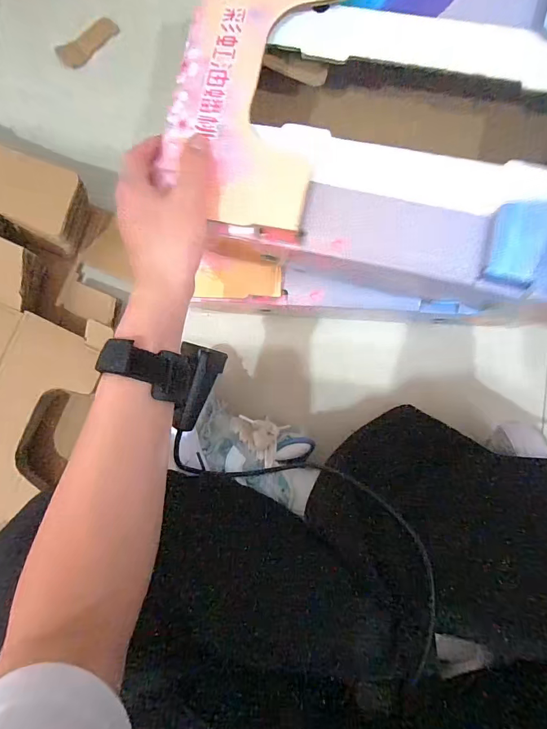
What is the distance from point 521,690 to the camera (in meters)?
0.320

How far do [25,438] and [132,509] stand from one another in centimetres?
28.9

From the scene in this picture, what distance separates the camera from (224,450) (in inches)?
16.37

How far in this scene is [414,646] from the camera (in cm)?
35.7

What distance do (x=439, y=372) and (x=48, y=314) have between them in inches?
20.14

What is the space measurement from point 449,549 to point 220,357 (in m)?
0.296

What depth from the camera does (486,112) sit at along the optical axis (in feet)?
1.218

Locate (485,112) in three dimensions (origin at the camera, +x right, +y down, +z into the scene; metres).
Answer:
(0.204, -0.243, 0.372)

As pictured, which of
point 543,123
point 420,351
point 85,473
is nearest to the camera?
point 85,473

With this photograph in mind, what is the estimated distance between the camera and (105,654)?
0.235 metres

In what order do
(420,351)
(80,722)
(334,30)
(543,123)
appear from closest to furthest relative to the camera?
1. (80,722)
2. (334,30)
3. (543,123)
4. (420,351)

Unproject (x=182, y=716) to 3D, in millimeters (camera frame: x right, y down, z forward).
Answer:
(-72, 279, 305)

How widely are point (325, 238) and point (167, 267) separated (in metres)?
0.129

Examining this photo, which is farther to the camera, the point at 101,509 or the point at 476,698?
the point at 476,698

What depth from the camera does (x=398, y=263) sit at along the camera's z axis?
316mm

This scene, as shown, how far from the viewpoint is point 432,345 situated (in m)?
0.480

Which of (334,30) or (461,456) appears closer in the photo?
(334,30)

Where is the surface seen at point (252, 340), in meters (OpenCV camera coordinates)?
(-0.027, -0.032, 0.507)

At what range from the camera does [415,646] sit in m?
0.357

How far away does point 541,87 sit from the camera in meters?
0.294

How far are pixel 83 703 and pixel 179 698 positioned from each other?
0.159 m

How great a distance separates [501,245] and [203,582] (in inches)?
15.07

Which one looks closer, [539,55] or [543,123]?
[539,55]
